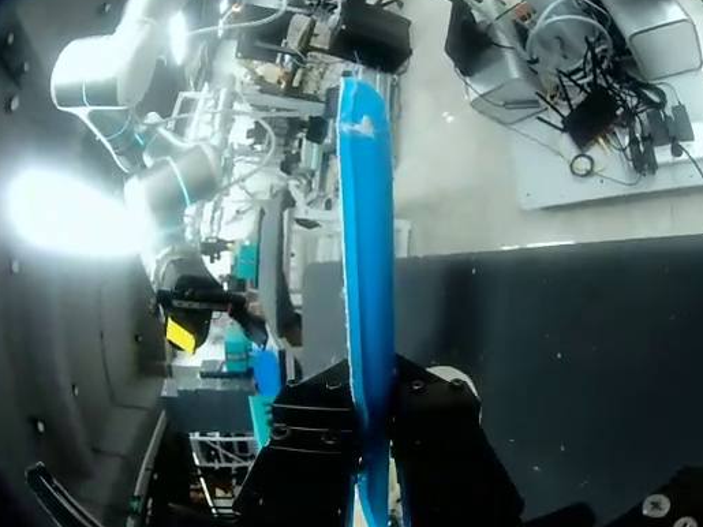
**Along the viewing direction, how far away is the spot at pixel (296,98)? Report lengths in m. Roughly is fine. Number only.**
1.72

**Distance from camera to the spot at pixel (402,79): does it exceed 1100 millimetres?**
Yes.

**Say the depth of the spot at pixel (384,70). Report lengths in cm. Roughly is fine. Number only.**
167

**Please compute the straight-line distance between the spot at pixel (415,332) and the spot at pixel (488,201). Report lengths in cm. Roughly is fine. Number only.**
94

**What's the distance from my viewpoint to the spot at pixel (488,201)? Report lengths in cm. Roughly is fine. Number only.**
104

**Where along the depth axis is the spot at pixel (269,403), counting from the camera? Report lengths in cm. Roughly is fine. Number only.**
59

